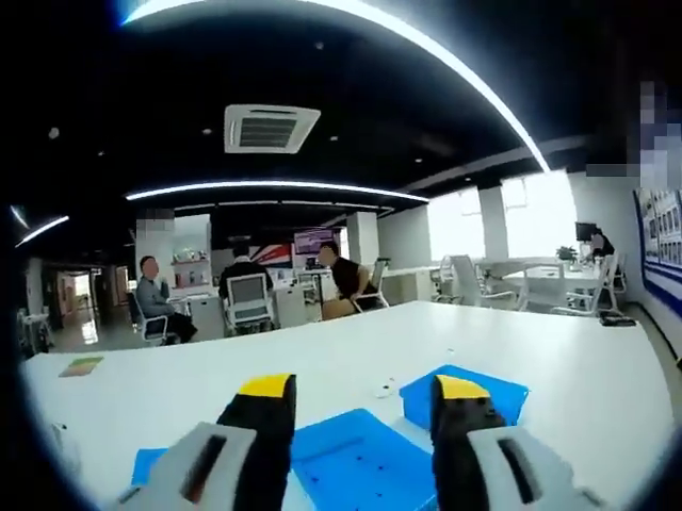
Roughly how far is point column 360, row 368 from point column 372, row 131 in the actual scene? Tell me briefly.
That's roughly 8.8 feet.

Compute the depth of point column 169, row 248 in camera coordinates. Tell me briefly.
It's roughly 8.9 feet from the lens.

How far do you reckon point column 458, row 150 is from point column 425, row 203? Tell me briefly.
It's about 7.2 feet.

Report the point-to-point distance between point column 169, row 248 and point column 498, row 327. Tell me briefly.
roughly 13.6 feet

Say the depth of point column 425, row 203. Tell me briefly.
Looks like 16.5 feet.

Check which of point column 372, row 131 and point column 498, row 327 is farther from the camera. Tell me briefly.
It would be point column 372, row 131.

